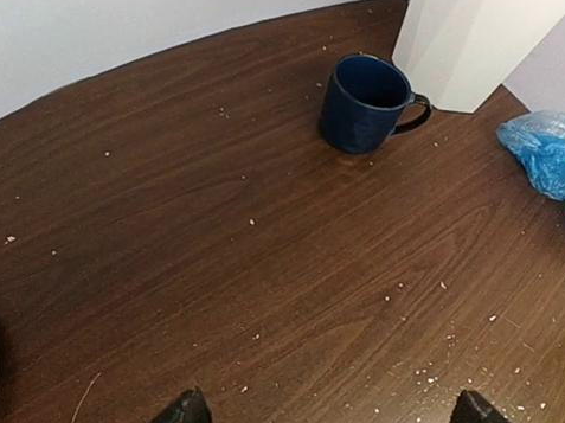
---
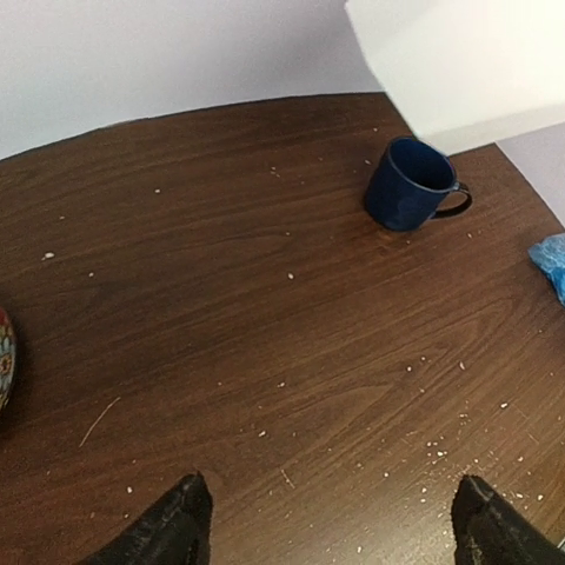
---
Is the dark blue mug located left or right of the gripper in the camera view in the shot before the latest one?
right

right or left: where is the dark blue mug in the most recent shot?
right

